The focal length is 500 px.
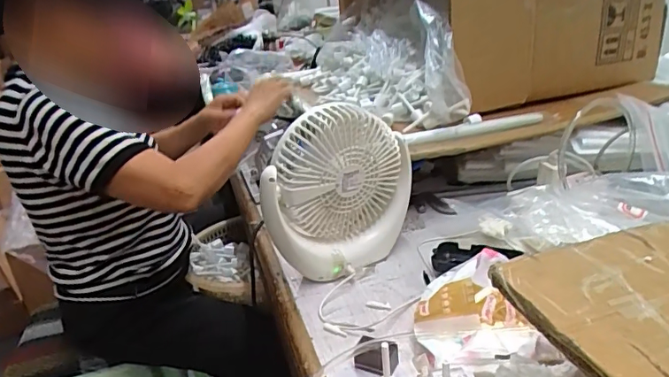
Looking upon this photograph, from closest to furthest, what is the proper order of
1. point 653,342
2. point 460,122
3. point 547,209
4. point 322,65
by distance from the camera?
point 653,342 → point 547,209 → point 460,122 → point 322,65

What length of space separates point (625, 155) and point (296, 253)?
1.758 ft

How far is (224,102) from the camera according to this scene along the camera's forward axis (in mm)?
986

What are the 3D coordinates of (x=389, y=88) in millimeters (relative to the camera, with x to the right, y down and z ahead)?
(99, -180, 893)

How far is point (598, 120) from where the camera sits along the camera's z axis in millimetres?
786

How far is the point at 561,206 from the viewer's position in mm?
610

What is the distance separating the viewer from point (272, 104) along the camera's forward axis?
872 millimetres

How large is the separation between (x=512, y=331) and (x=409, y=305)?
4.95 inches

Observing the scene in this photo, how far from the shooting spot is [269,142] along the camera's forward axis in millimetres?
887

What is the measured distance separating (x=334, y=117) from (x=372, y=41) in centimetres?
45.6

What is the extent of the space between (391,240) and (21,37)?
2.815 feet

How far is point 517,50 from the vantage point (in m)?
0.833

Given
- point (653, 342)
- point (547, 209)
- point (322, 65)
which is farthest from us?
point (322, 65)

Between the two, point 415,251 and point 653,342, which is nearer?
point 653,342

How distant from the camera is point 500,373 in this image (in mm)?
411

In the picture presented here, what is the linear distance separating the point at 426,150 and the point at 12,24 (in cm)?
86.2

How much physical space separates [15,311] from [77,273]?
92.5 centimetres

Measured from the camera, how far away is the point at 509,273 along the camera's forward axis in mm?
375

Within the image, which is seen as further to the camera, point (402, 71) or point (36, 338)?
point (36, 338)

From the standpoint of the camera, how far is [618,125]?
31.18 inches

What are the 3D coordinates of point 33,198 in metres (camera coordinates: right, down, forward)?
(-0.478, 0.016, 0.792)

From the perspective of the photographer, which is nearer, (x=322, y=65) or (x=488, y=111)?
(x=488, y=111)

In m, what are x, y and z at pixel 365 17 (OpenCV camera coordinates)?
(0.070, -0.383, 1.115)
